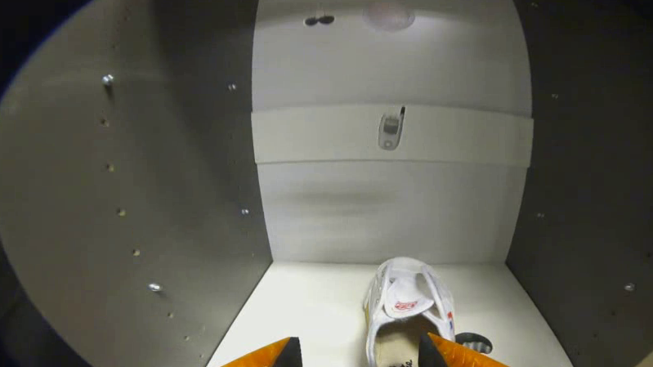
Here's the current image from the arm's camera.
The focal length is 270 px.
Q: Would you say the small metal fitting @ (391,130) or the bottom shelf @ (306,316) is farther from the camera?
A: The small metal fitting.
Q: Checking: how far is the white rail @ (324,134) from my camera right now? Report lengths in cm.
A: 29.3cm.
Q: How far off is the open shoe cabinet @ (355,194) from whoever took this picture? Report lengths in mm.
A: 307mm.
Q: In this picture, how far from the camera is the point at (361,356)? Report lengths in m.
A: 0.180m.
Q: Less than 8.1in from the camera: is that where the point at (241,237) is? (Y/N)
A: N.
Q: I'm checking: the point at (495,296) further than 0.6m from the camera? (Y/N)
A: N.
